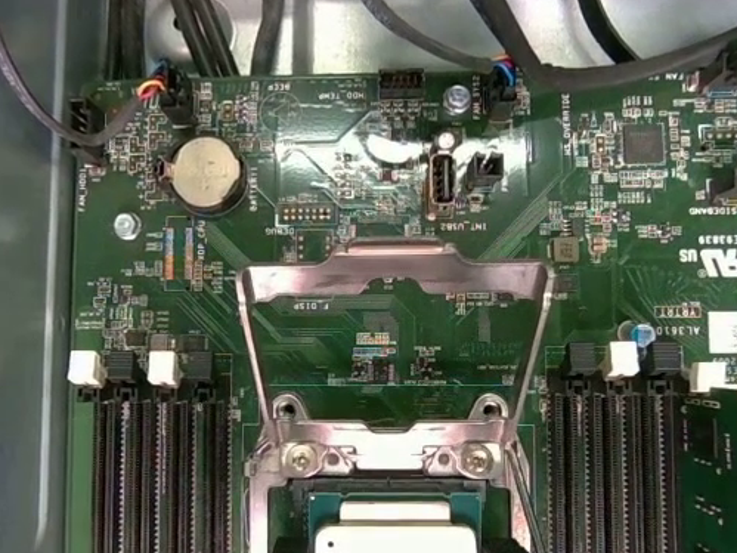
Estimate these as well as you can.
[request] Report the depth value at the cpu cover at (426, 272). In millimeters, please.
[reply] about 162 mm
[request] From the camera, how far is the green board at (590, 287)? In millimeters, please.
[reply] about 163 mm
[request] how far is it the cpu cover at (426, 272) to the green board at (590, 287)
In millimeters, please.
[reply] about 46 mm
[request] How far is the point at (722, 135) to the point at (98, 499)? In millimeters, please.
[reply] about 200 mm
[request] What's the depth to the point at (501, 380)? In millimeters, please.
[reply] about 160 mm
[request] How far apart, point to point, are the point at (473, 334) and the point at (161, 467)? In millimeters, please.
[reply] about 93 mm
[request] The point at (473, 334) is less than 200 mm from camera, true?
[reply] yes
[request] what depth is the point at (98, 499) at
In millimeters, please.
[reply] about 153 mm
